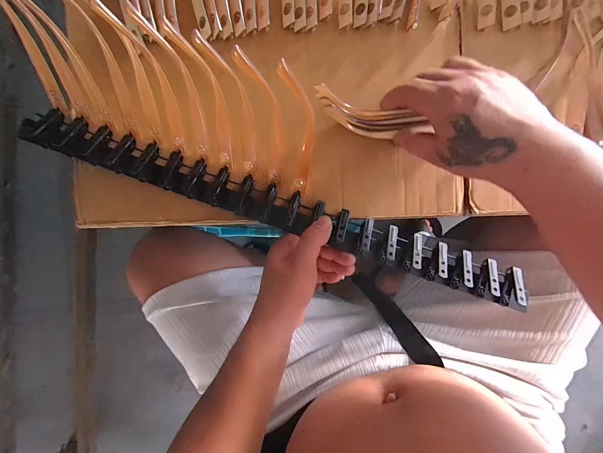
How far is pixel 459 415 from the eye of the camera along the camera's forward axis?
0.237 m

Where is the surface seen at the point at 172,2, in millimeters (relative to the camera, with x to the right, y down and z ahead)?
(-145, -250, 295)

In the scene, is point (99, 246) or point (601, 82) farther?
point (99, 246)

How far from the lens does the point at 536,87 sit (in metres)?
0.294

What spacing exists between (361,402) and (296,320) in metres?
0.104

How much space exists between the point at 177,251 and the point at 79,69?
0.243 m

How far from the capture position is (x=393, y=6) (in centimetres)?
28.8

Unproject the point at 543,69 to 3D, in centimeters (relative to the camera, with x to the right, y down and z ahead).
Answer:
(26.8, -17.4, 29.2)

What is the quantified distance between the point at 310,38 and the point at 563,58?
280 mm

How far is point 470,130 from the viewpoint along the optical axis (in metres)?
0.209

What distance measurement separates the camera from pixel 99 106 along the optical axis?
28.2 centimetres

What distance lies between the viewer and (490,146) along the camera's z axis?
205 mm

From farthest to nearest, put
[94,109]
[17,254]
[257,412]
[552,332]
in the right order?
[17,254] → [552,332] → [94,109] → [257,412]

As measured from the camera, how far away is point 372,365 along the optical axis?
12.96 inches

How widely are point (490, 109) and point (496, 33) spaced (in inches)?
6.97

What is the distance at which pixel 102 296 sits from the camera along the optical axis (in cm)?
70.1

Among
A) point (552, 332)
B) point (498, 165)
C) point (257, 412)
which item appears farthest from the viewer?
point (552, 332)

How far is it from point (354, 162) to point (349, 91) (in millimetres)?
80

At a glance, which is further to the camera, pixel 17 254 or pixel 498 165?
pixel 17 254

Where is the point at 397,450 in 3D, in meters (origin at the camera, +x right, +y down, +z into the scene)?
(0.082, 0.191, 0.226)

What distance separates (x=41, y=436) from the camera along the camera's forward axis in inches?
27.96

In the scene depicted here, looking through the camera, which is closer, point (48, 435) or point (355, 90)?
point (355, 90)

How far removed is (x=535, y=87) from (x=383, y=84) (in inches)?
6.61
